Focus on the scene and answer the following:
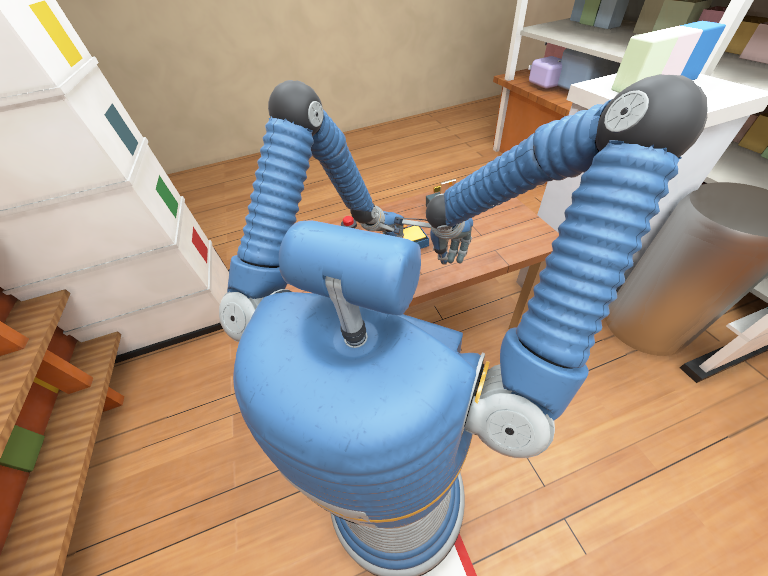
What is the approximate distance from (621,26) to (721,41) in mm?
1354

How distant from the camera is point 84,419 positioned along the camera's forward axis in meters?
1.654

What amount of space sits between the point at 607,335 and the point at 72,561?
299.3cm

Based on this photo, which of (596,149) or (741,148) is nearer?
(596,149)

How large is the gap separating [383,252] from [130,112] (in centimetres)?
447.1

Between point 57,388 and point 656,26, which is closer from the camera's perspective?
point 57,388

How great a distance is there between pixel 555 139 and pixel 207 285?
82.62 inches

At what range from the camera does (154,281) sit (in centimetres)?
188.1

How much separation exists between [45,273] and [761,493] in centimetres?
351.4

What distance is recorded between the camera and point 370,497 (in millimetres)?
507

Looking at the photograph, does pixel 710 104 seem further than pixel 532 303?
Yes

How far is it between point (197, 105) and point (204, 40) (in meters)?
0.639

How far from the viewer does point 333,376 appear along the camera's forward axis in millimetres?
493

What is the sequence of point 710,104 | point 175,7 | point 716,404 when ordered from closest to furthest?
point 710,104, point 716,404, point 175,7

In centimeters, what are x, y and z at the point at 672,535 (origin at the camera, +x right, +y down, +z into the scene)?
(120.1, 103.0, 134.5)

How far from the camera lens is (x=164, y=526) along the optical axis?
1529 millimetres

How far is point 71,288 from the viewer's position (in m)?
1.743

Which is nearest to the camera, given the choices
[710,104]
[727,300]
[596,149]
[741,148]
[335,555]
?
[596,149]

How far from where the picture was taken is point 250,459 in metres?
1.694

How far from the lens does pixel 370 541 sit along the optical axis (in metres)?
1.156

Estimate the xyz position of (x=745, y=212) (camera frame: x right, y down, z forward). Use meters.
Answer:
(1.493, -0.312, 1.335)

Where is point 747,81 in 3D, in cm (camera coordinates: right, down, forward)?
(190.8, -108.4, 169.7)

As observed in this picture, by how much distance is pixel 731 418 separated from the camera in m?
1.617
